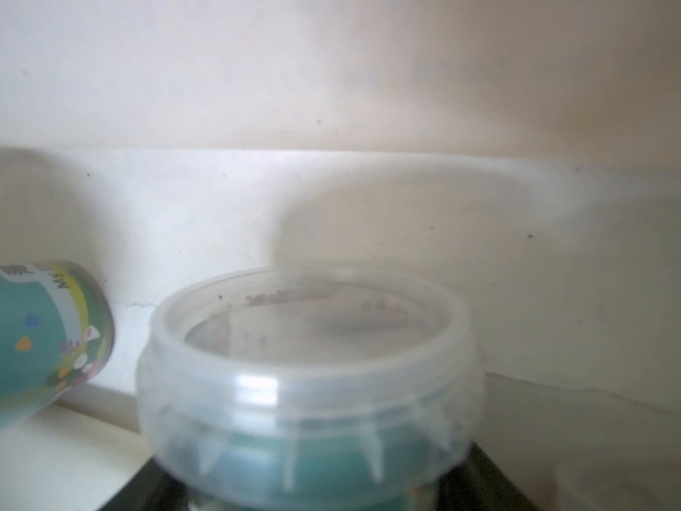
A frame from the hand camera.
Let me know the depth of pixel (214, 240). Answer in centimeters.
11.0 centimeters
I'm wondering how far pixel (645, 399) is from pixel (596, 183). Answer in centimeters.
6.0 centimeters
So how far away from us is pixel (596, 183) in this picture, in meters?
0.096 meters
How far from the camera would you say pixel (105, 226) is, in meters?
0.119 meters
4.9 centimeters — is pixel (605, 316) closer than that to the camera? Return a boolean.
false
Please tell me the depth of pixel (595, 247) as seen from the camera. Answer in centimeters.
9.5 centimeters
